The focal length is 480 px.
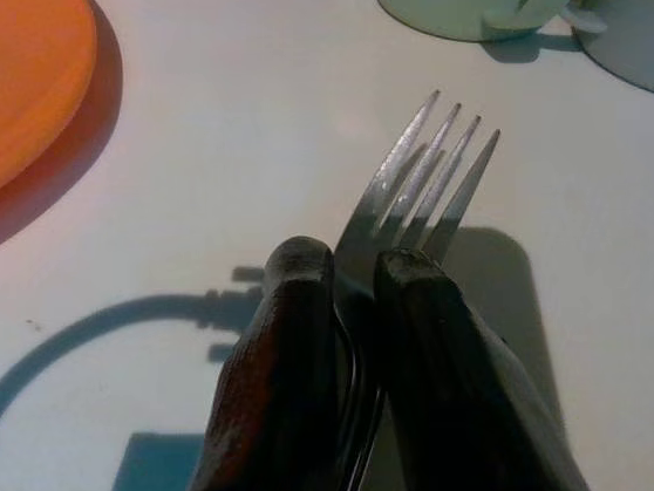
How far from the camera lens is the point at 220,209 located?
12.9 centimetres

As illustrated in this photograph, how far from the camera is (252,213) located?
0.128 meters

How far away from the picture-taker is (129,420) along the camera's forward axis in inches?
3.78

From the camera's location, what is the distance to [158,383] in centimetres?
10.1

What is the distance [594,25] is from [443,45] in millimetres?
53

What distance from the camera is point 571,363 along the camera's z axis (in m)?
0.111

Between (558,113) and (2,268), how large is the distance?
0.571 feet

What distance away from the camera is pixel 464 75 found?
0.173 metres

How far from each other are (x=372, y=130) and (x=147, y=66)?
8.6 cm

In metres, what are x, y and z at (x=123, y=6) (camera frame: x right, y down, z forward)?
(-0.086, -0.101, 0.193)

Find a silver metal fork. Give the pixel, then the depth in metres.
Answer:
(419, 184), 0.137 metres

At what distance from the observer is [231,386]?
2.68 inches

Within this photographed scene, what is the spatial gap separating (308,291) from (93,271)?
6.4 cm

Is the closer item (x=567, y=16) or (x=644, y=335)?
(x=644, y=335)

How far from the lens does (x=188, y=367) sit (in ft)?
0.337

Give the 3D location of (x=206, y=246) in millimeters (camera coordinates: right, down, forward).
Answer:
(-31, 0, 122)

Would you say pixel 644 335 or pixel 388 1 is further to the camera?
pixel 388 1

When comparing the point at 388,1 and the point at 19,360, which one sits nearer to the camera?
the point at 19,360
